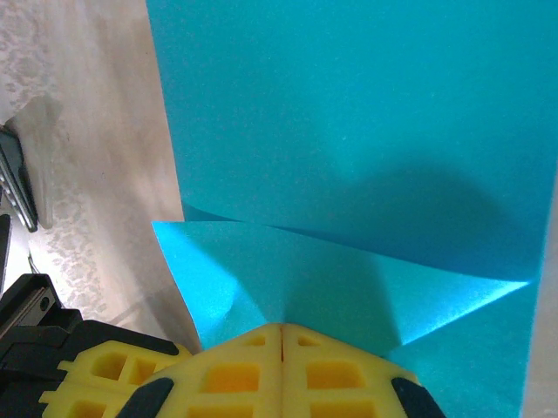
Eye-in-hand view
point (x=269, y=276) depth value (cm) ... 8.9
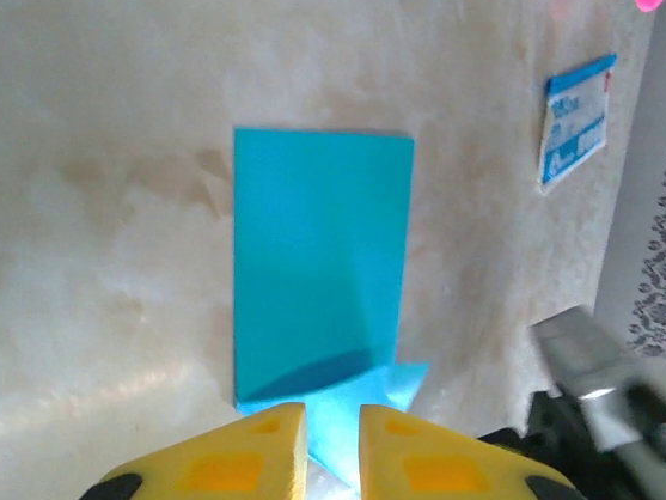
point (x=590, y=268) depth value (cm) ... 55.4
